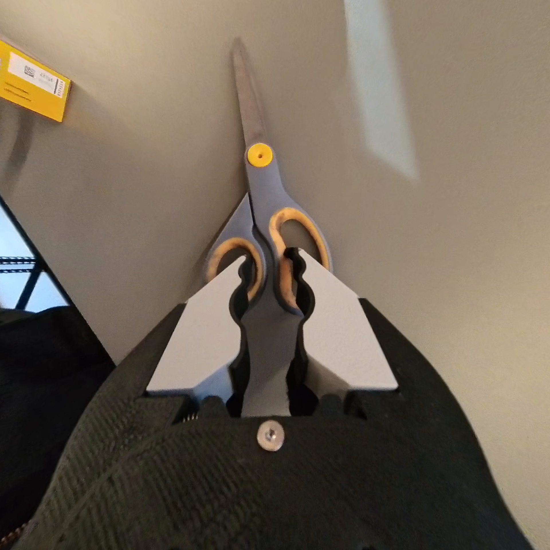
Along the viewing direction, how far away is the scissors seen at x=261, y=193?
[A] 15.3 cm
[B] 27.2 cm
A

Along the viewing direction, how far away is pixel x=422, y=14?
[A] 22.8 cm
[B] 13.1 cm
B

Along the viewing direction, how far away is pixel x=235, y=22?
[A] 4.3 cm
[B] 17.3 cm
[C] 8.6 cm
B

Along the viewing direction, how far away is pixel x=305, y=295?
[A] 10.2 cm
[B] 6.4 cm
A

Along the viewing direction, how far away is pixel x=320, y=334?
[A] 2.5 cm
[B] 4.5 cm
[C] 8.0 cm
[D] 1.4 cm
C

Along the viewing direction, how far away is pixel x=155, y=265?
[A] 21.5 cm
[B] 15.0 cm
A

